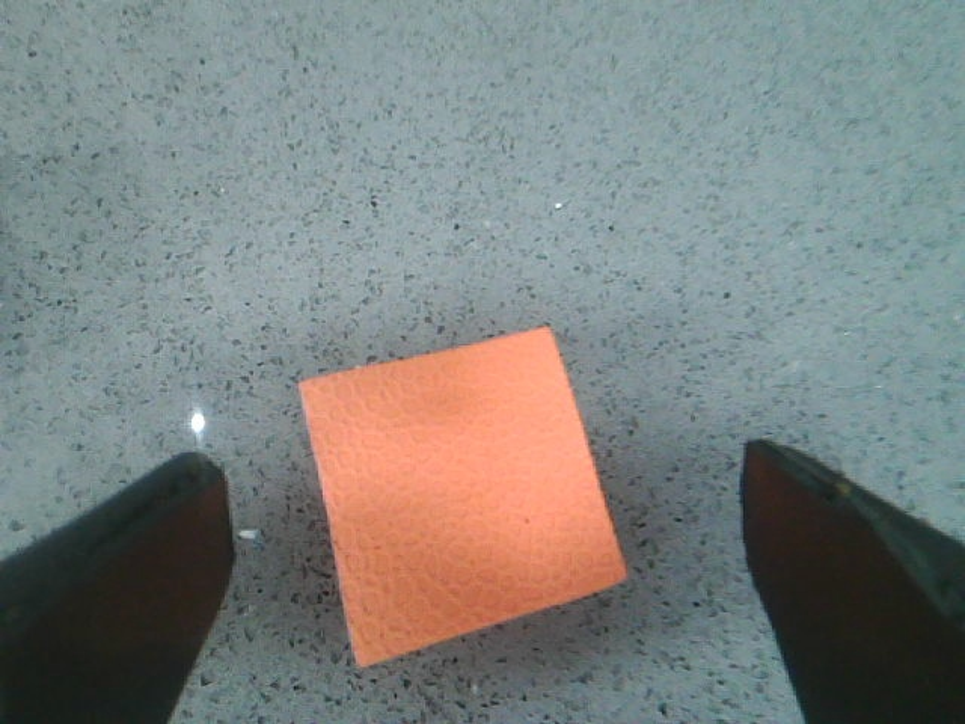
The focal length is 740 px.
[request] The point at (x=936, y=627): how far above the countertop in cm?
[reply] 15.4 cm
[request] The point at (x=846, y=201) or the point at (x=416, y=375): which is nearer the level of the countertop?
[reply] the point at (x=846, y=201)
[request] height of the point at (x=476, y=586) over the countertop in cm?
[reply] 6.1 cm
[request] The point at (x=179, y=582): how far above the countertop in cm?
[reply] 12.5 cm
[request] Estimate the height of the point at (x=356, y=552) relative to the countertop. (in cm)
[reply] 6.1 cm
